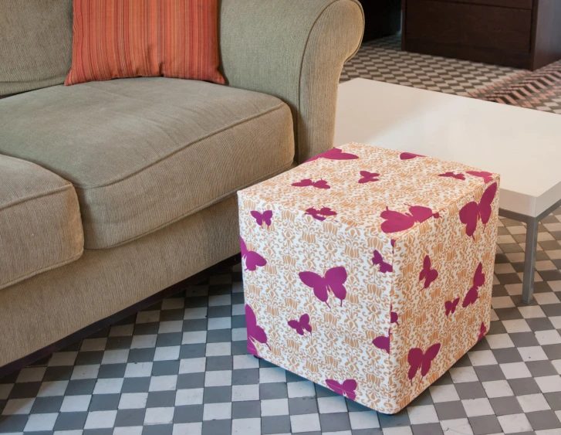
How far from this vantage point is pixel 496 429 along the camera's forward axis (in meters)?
1.34

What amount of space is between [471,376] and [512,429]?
16cm

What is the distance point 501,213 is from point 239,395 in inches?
28.4

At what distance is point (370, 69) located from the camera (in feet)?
12.5

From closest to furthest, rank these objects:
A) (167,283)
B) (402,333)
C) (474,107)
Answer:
(402,333)
(167,283)
(474,107)

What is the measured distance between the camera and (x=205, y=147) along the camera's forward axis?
62.6 inches

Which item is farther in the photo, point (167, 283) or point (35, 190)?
point (167, 283)

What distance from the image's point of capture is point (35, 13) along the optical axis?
6.41 ft

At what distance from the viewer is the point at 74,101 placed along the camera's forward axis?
1.78 m

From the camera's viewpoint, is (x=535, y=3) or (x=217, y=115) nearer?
(x=217, y=115)

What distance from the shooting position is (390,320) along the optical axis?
1.27 meters

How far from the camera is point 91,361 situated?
5.26 feet

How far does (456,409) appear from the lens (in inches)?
55.0

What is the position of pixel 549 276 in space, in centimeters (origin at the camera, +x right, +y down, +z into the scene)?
(69, 15, 183)

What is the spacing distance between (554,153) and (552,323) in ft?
1.50

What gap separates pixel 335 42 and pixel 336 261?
713 millimetres

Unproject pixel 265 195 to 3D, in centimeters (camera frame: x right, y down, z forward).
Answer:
(-3, -4, 139)

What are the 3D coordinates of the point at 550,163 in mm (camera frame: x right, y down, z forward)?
(668, -134, 1778)

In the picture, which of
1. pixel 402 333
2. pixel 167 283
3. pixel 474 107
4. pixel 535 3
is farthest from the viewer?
pixel 535 3

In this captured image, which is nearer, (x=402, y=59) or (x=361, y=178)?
(x=361, y=178)

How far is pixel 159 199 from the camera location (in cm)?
150

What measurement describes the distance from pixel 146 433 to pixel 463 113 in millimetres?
1347

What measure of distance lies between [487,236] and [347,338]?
1.22ft
